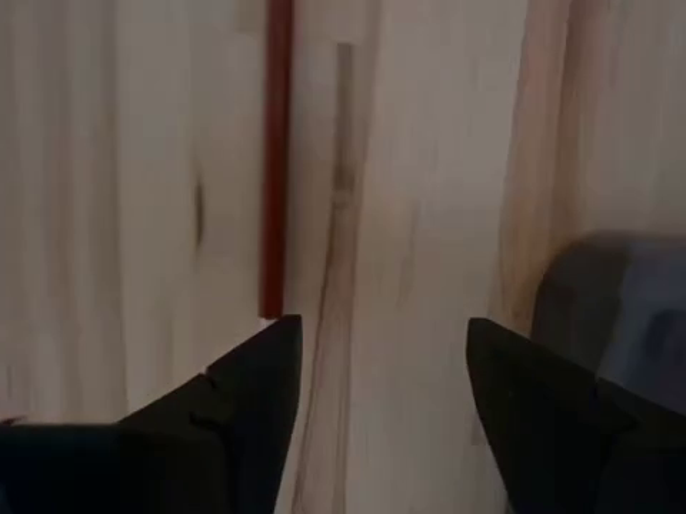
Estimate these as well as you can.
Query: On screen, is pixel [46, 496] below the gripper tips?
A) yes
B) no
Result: A)
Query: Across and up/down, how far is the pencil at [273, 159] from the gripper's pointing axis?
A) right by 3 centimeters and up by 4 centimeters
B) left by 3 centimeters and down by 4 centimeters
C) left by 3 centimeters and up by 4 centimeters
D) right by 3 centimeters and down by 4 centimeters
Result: C)
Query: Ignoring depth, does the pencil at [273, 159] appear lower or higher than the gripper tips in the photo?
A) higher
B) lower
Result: A)
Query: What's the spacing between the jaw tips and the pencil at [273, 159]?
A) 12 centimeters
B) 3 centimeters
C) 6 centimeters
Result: C)
